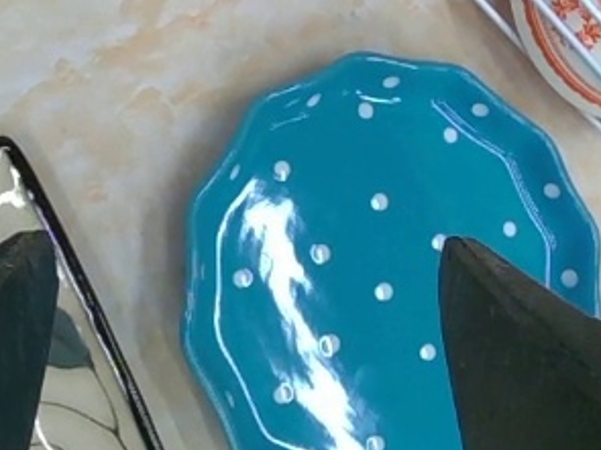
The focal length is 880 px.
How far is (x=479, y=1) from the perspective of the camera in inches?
16.50

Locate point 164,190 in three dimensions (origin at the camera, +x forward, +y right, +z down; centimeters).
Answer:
(35.4, -5.6, -1.4)

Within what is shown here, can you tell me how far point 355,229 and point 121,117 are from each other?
10.9 centimetres

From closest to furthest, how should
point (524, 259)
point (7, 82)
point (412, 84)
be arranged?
point (7, 82) < point (412, 84) < point (524, 259)

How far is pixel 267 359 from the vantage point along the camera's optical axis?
13.97 inches

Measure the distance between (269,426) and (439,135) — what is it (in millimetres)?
147

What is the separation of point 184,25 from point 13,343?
0.849 ft

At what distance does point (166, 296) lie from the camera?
0.351 metres

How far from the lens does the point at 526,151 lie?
404 millimetres

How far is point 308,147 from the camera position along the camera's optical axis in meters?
0.371

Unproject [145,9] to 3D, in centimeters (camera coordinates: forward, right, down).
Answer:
(35.7, -6.5, -9.0)

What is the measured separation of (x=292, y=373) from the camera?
0.359 m

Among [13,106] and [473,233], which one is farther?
[473,233]

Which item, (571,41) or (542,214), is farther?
(542,214)

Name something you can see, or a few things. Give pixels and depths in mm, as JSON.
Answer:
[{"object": "blue plate", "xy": [381, 269], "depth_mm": 380}]

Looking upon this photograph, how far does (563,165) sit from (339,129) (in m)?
0.106

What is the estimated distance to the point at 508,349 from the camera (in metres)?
0.113

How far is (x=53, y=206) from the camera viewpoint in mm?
335
